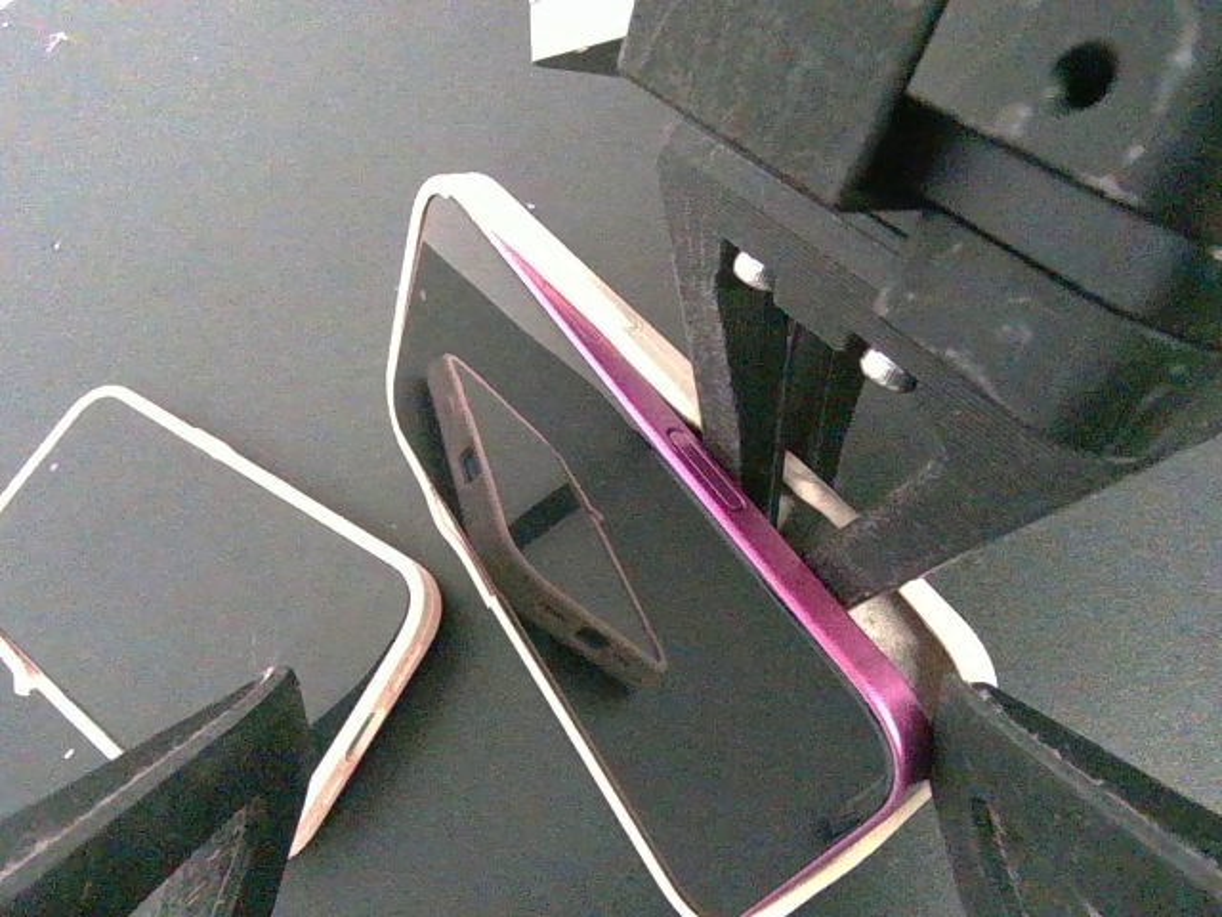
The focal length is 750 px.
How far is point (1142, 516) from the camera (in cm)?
14.9
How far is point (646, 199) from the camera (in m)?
0.221
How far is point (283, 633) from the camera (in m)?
0.182
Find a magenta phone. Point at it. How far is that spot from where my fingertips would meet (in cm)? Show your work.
Where the fingertips would meet: at (617, 723), depth ≈ 9.6 cm
Magenta phone: at (753, 768), depth ≈ 11.9 cm
Ahead = object depth − fingertip depth = 11.9 − 9.6 = 2.3 cm
Right of the fingertips ≈ 2.2 cm
Down from the fingertips ≈ 1.6 cm
Distance = √(ahead² + right² + down²) = √(2.3² + 2.2² + 1.6²) = 3.6 cm
